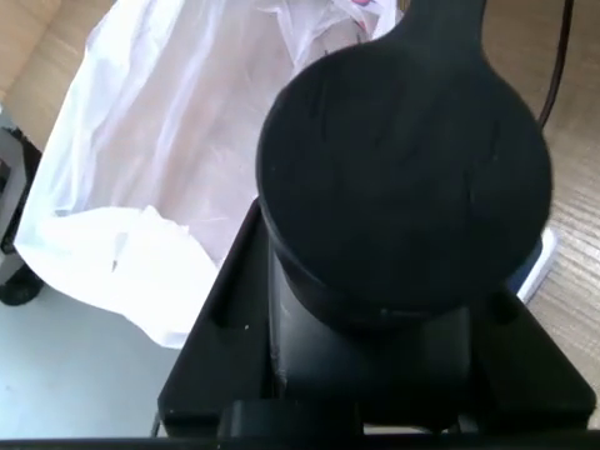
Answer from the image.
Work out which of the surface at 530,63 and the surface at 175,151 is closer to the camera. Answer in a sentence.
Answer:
Pretty sure it's the surface at 530,63.
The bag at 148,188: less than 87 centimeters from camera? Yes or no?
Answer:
Yes.
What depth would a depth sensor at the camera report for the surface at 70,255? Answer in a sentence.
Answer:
It's roughly 31.0 centimeters from the lens.
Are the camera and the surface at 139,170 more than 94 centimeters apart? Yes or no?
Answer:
No.
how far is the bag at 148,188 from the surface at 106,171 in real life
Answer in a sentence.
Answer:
That's roughly 4.3 centimeters.
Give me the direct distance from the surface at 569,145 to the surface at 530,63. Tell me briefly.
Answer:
Roughly 7.2 centimeters in a straight line.
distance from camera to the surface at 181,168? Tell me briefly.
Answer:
Looks like 41.3 centimeters.
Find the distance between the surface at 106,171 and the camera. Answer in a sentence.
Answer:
The depth is 37.0 centimeters.
